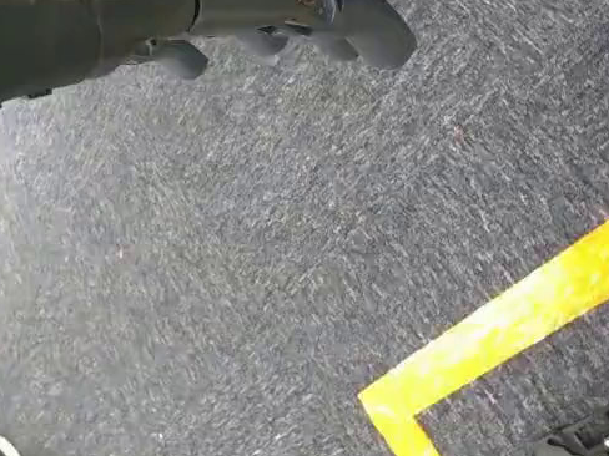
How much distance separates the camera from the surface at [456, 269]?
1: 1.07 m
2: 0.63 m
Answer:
2: 0.63 m
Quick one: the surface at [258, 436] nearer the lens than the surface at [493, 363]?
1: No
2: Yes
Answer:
1: No
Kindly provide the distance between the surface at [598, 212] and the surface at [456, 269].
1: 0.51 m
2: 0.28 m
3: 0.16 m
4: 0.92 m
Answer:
3: 0.16 m
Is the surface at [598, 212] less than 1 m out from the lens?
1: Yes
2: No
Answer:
1: Yes
